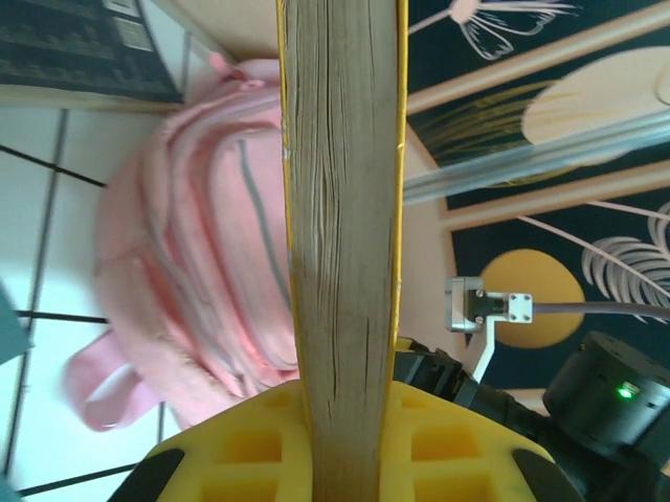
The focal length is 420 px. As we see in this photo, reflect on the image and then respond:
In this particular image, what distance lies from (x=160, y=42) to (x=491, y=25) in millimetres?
376

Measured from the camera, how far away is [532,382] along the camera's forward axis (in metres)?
0.707

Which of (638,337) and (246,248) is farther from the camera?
(638,337)

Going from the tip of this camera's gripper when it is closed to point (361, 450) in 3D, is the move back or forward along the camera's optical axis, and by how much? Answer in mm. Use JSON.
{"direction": "back", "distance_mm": 24}

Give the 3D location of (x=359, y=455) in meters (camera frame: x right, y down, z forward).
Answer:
(0.004, 0.034, 0.070)

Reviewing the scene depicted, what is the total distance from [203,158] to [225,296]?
0.110m

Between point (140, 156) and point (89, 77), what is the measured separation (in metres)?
0.062

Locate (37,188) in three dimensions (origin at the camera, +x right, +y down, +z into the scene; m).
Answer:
(-0.192, -0.042, 0.266)

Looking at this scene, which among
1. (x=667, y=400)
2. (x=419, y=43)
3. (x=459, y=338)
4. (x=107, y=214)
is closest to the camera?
(x=667, y=400)

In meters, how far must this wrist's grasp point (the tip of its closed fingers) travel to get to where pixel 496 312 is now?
0.220

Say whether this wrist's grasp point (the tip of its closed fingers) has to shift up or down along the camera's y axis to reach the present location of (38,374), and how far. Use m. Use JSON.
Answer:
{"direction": "down", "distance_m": 0.039}

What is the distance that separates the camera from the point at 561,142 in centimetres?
74.3

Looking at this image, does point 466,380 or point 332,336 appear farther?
point 466,380

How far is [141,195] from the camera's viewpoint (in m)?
0.294

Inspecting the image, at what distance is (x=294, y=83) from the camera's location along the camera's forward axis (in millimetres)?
63

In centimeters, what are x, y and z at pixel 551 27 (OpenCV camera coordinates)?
(26.6, -27.6, 50.0)

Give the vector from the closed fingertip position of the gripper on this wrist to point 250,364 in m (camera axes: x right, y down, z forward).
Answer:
(-0.069, 0.058, 0.248)

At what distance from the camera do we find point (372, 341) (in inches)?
2.59

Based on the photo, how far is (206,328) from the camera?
30.3cm

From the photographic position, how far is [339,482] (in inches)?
2.81

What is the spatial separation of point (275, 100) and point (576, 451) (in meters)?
0.389

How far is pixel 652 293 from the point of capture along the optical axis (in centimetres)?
65.7

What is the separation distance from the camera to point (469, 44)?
520 millimetres

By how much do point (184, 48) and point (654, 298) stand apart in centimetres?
75.8

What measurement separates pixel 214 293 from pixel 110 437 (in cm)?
11.8

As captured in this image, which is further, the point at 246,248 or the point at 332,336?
the point at 246,248

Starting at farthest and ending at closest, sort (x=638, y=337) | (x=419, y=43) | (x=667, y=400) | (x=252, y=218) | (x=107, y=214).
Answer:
1. (x=638, y=337)
2. (x=419, y=43)
3. (x=252, y=218)
4. (x=107, y=214)
5. (x=667, y=400)
